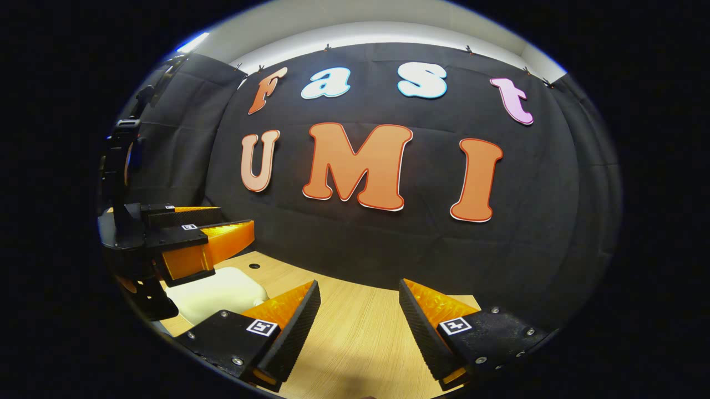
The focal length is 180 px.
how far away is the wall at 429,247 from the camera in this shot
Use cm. About 53.6cm from the camera.
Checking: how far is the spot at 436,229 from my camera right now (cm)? Close to 51.5cm.
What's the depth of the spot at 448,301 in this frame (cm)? Around 9.6cm.
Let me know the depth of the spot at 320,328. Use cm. Somewhere near 38.6cm.
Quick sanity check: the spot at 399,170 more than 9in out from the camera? yes
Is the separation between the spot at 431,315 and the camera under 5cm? no
